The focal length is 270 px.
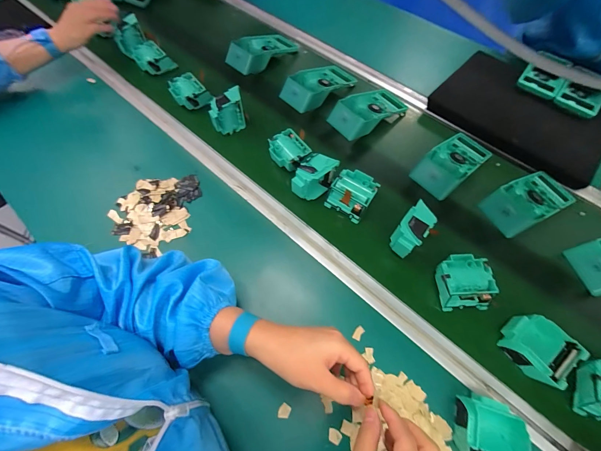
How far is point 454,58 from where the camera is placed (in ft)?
3.117

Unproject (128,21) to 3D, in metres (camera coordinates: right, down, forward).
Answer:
(-0.409, -0.483, 0.650)

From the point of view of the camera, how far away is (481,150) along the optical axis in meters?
0.575

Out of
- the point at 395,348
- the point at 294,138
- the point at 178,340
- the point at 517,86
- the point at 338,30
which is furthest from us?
the point at 338,30

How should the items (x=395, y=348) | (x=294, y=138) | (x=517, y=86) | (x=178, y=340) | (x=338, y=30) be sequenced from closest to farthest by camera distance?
(x=178, y=340), (x=395, y=348), (x=294, y=138), (x=517, y=86), (x=338, y=30)

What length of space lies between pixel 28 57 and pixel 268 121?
546 millimetres

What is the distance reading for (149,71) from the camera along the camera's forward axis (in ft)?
2.202

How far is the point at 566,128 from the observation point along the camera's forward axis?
1.868 ft

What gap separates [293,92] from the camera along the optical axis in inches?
23.92

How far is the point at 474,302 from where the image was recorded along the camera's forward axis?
0.427m

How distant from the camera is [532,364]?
1.236ft

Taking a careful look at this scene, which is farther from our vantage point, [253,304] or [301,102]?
[301,102]

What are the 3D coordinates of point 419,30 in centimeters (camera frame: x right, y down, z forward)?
(40.7, -66.4, 93.6)

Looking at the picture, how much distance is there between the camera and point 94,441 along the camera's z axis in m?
0.199

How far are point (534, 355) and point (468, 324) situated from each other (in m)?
0.083

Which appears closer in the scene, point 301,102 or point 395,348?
point 395,348

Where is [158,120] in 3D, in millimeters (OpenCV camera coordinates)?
(-310, -229, 598)

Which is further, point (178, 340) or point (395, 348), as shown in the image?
point (395, 348)

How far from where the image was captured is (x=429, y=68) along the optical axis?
3.310ft

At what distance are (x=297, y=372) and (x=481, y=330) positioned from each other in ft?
1.055

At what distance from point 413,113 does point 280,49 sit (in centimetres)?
37.6

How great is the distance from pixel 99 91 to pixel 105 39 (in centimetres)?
19.5

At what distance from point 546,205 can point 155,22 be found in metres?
1.089
